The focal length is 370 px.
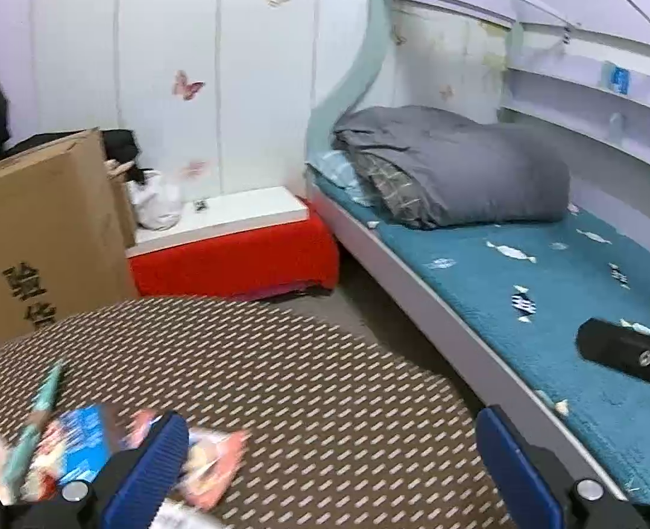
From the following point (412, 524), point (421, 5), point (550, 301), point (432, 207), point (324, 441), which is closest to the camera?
point (412, 524)

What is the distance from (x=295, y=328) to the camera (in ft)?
1.12

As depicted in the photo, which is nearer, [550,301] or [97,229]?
[97,229]

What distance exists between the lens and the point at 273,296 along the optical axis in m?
1.56

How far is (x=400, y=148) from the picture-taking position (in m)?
1.22

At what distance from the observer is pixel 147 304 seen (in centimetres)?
36.8

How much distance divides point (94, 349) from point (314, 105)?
1442mm

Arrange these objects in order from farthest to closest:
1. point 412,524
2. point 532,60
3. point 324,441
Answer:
point 532,60, point 324,441, point 412,524

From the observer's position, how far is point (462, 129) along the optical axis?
4.480ft

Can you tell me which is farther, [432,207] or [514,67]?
[514,67]

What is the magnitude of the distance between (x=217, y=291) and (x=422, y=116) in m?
1.14

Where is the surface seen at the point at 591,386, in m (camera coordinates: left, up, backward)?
(-0.556, -0.236, -0.593)

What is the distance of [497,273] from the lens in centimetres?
97.0

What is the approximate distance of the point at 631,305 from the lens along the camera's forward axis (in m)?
0.85

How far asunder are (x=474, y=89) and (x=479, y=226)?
3.217 feet

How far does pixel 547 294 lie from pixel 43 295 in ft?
4.38

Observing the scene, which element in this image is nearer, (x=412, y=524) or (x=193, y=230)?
(x=412, y=524)

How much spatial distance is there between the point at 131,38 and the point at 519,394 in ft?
5.45

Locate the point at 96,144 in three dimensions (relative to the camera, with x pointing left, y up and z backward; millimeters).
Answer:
(632, 354, -854)

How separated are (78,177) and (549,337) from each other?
3.693 feet

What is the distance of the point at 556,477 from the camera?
64 mm

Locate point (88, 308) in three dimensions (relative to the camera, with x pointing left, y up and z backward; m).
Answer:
(0.615, -0.097, -0.816)

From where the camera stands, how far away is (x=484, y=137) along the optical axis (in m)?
1.26
